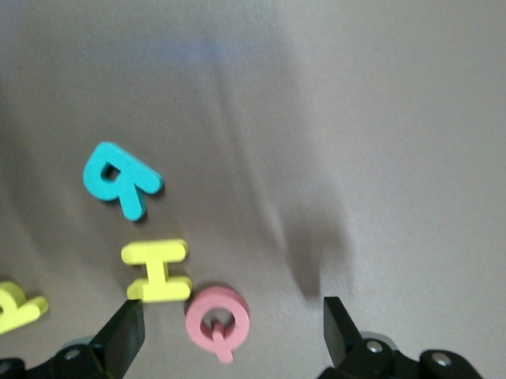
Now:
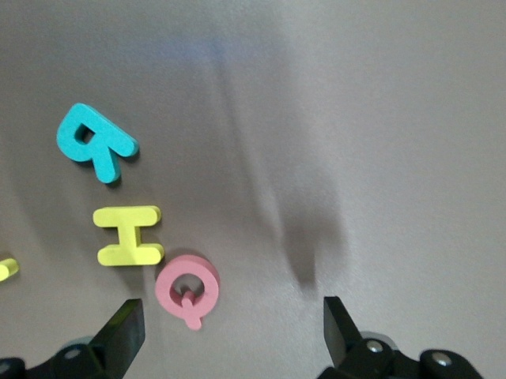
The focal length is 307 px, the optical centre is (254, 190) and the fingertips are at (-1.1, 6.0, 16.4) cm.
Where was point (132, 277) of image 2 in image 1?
[161, 313]
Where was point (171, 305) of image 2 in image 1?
[203, 340]
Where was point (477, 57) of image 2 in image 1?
out of view
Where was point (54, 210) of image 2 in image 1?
[83, 249]
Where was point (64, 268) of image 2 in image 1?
[93, 306]
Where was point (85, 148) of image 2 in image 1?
[111, 186]
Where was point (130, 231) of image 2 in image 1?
[158, 267]
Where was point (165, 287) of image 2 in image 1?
[195, 321]
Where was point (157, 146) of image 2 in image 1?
[179, 179]
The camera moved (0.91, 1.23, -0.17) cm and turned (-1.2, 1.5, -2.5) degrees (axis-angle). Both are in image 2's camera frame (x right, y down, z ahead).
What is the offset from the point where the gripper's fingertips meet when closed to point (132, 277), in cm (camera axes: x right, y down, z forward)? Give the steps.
In image 1: (161, 313)
Lens distortion: small
Without the rotation = (161, 313) rotated by (1.2, -1.5, 2.5) degrees = (148, 302)
Disparity in y = 302 - 277 = 25 px
Pixels from centre = 302 - 190 = 112 px
Depth = (focal length * move down - pixels from centre * move ahead) / disparity = (307 * 1.23 - 112 * (-0.17)) / 25 = (377.61 - (-19.04)) / 25 = 396.65 / 25 = 15.9 cm
Right of the camera = (x - centre x) * depth / focal length = (132 - 254) * 15.9 / 307 = -6.3 cm
Down from the camera = (y - centre y) * depth / focal length = (277 - 190) * 15.9 / 307 = 4.5 cm
Offset = (right, down, depth) - fingertips = (-6.3, 4.5, 15.9) - (-1.1, 6.0, 16.4) = (-5.2, -1.5, -0.5) cm
Would closing now pinch that exact spot? no
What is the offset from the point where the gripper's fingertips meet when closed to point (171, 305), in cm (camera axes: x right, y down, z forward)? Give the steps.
In image 1: (203, 340)
Lens distortion: small
Without the rotation = (203, 340) rotated by (1.2, -1.5, 2.5) degrees = (189, 330)
Disparity in y = 330 - 305 = 25 px
Pixels from centre = 330 - 190 = 140 px
Depth = (focal length * move down - pixels from centre * move ahead) / disparity = (307 * 1.23 - 140 * (-0.17)) / 25 = (377.61 - (-23.8)) / 25 = 401.41 / 25 = 16.1 cm
Right of the camera = (x - centre x) * depth / focal length = (171 - 254) * 16.1 / 307 = -4.4 cm
Down from the camera = (y - centre y) * depth / focal length = (305 - 190) * 16.1 / 307 = 6.0 cm
Offset = (right, down, depth) - fingertips = (-4.4, 6.0, 16.1) - (-1.1, 6.0, 16.4) = (-3.3, 0.0, -0.3) cm
Would closing now pinch that exact spot? maybe
